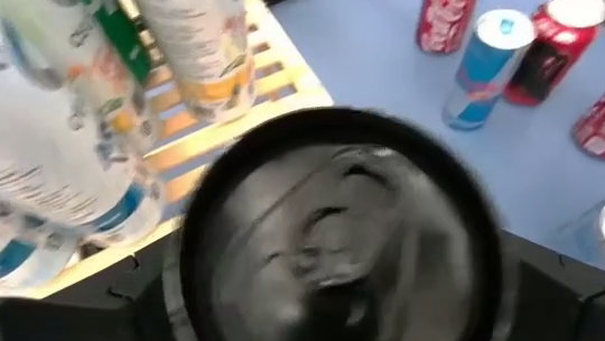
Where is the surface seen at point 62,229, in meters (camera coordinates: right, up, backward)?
(-0.139, -0.034, -0.207)

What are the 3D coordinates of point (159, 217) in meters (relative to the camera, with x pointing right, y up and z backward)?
(-0.094, -0.030, -0.237)

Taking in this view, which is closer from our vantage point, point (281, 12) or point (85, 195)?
point (85, 195)

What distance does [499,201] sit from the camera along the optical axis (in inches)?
16.23

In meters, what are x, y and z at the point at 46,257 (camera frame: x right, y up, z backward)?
(-0.147, -0.050, -0.206)

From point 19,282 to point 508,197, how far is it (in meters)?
0.449

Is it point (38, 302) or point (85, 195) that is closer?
point (38, 302)

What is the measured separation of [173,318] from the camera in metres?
0.070

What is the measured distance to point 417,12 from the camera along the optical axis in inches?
22.90

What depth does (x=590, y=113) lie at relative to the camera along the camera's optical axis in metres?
0.403

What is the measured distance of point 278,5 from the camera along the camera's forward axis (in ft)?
2.033

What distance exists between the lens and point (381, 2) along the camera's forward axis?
0.602 m

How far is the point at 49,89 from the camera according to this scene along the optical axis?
0.433 feet

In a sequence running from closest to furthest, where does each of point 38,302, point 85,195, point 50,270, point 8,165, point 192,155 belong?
point 38,302
point 8,165
point 85,195
point 50,270
point 192,155

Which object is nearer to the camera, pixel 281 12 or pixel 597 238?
pixel 597 238

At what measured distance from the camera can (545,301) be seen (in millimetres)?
67

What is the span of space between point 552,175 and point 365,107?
9.32 inches

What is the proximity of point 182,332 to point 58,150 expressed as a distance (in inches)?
4.40

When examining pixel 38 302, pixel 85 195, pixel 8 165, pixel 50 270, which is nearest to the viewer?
pixel 38 302

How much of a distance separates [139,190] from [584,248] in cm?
30.5

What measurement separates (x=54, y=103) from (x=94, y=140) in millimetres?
29

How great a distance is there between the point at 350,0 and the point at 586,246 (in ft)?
1.659

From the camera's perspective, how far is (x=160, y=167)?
0.866 feet
